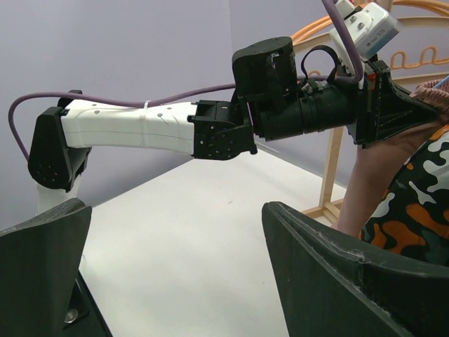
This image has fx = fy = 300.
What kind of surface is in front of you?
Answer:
It is a plain, smooth white surface, like a tabletop, with pale grey walls behind it.
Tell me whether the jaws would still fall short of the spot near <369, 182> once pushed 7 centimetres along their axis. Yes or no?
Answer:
yes
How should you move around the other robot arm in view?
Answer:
Move slowly and keep clear of its joints and the purple cable so you don't collide with it or snag the cable.
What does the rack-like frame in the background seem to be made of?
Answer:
Light-coloured wood
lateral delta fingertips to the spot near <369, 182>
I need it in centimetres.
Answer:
25 centimetres right
